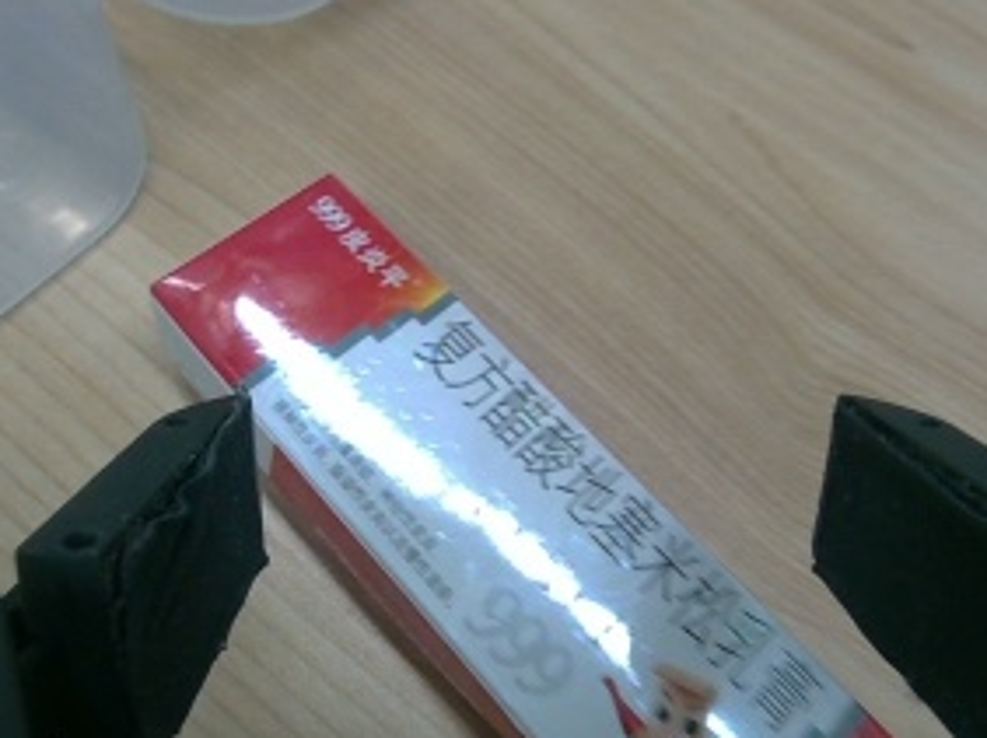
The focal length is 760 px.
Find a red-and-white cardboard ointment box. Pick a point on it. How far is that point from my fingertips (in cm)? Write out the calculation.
Where the fingertips would meet: pixel (535, 432), depth ≈ 11.2 cm
Red-and-white cardboard ointment box: pixel (582, 617), depth ≈ 11.3 cm
Forward = object depth - fingertip depth = 11.3 - 11.2 = 0.1 cm
Right of the fingertips ≈ 0.7 cm
Down from the fingertips ≈ 2.8 cm
Straight-line distance = √(forward² + right² + down²) = √(0.1² + 0.7² + 2.8²) = 2.9 cm
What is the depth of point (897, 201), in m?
0.183
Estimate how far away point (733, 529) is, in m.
0.146
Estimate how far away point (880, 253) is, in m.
0.176
